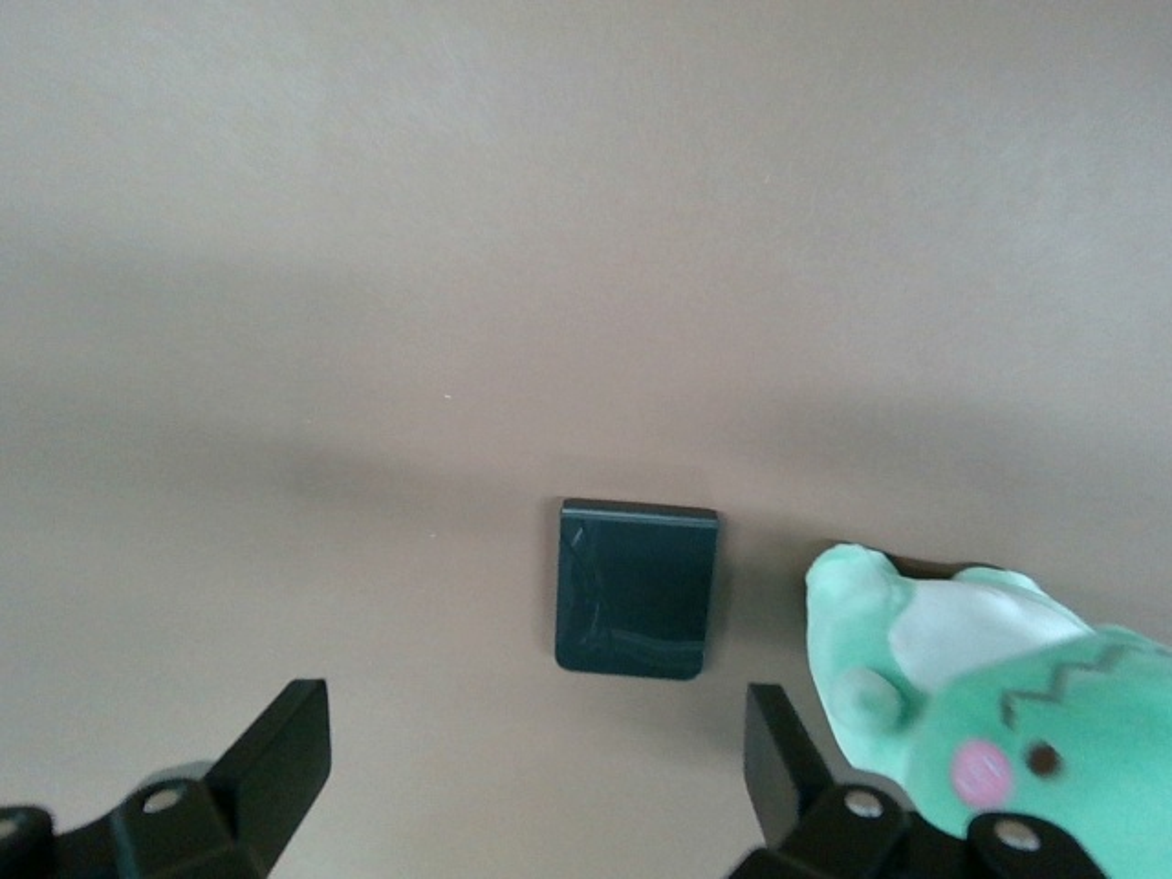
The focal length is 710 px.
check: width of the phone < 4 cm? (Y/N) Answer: N.
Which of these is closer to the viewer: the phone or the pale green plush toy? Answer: It's the pale green plush toy.
